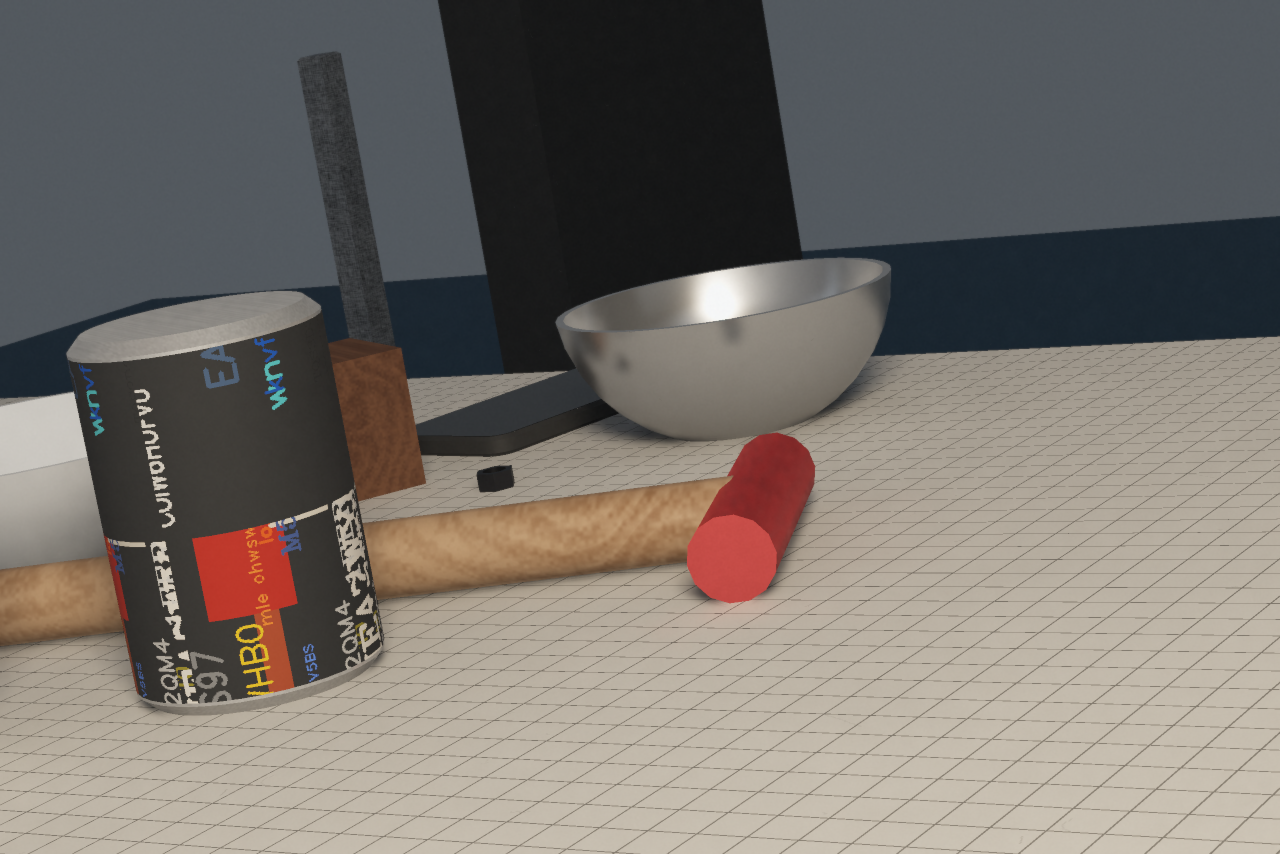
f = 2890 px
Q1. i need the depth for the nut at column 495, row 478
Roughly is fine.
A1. 1.06 metres

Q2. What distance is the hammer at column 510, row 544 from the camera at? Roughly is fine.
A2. 0.90 metres

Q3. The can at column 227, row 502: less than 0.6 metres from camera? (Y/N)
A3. N

